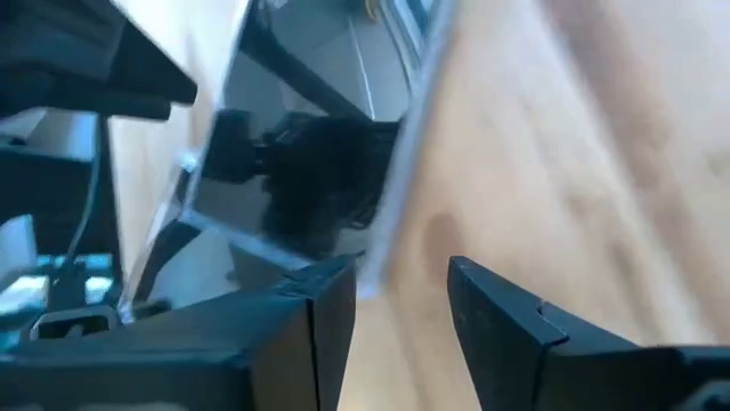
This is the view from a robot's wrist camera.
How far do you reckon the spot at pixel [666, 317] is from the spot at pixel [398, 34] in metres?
About 0.139 meters
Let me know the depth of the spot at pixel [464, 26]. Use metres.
About 0.148 meters
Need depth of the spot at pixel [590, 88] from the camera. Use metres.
About 0.121 meters
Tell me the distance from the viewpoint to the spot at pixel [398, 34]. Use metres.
About 0.158 meters
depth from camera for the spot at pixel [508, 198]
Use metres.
About 0.133 meters
